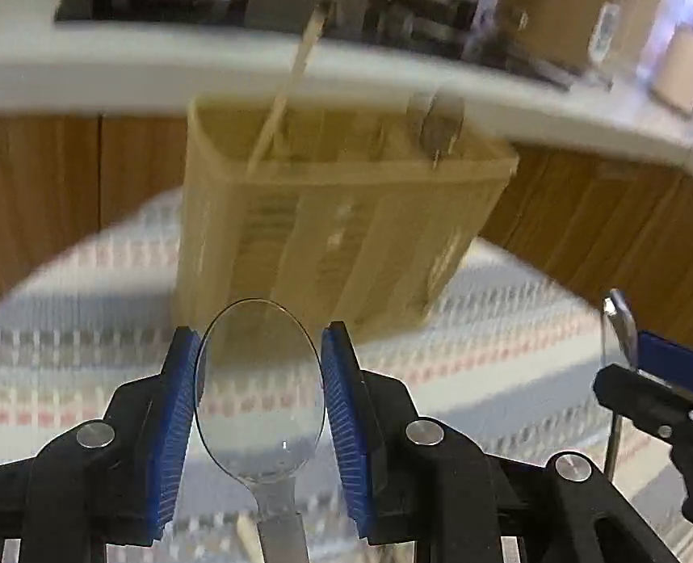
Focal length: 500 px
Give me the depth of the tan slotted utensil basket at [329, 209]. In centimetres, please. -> Estimated at 23.3 centimetres.
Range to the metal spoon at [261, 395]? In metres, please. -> It's about 0.127 metres away.
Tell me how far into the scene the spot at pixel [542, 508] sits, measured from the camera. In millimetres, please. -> It's about 74 millimetres away.
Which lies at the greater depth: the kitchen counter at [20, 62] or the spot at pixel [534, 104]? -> The spot at pixel [534, 104] is farther.
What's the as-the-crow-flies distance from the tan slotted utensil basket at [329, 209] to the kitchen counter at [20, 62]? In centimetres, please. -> My estimate is 28.8 centimetres.
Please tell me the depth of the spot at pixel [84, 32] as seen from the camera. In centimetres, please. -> Maybe 36.2 centimetres.
